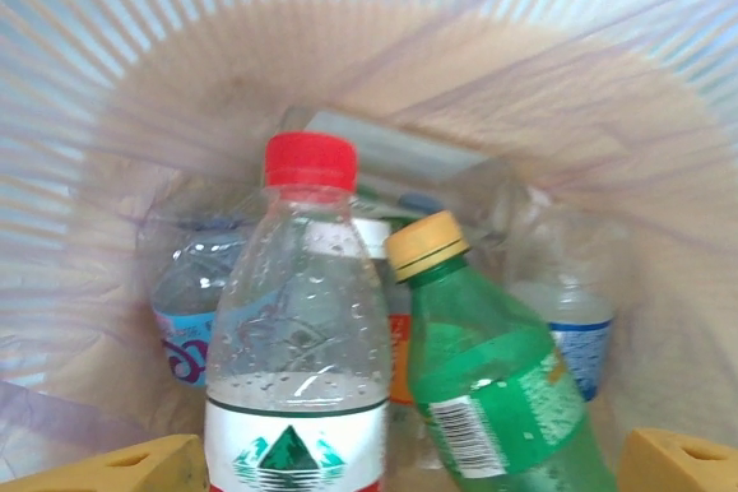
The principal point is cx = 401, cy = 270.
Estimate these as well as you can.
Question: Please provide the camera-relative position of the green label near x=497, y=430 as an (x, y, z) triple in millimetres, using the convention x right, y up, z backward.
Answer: (32, -54, -169)

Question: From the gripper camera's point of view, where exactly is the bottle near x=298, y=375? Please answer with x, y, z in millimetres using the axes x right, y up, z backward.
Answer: (-30, -31, -147)

